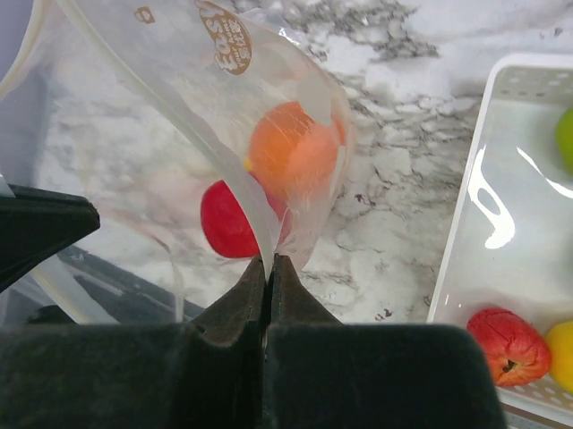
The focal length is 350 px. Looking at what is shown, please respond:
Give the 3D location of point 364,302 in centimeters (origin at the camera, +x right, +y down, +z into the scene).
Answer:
(8.8, 10.0, 40.8)

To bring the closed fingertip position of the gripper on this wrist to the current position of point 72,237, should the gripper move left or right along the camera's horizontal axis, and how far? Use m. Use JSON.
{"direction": "left", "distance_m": 0.092}

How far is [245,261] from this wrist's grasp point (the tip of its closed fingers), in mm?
315

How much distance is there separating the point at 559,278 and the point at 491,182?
11.3 centimetres

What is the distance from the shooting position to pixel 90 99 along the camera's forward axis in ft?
1.74

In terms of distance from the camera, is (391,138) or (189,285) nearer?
(391,138)

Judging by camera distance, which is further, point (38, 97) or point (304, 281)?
point (38, 97)

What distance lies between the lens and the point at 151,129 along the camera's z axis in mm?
495

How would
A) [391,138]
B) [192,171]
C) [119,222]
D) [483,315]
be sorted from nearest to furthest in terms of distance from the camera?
[483,315], [391,138], [192,171], [119,222]

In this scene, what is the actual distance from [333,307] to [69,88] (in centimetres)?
52.0

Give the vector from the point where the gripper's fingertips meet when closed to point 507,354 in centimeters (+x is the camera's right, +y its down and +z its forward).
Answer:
(19.6, 10.0, 15.3)

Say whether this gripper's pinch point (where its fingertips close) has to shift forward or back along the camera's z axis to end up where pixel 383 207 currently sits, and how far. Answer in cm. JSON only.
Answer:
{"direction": "forward", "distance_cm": 24.6}

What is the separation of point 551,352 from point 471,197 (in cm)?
15.7

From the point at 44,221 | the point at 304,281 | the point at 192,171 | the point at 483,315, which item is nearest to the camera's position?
the point at 44,221

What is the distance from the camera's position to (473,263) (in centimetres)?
36.3

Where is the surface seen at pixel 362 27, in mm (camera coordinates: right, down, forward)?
(82, -213, 390)

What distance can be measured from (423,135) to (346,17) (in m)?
0.16

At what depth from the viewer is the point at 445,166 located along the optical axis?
37.1cm

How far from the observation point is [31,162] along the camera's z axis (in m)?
0.58

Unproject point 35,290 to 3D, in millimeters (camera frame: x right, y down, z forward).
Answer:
(-436, 125, 594)

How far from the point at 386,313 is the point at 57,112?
578mm

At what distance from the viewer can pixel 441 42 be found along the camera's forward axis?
1.195ft

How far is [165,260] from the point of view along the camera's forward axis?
501mm

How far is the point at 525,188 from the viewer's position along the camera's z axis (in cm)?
34.4

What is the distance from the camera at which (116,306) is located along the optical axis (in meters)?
0.54

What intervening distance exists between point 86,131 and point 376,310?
497mm

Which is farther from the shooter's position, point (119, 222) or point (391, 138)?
point (119, 222)
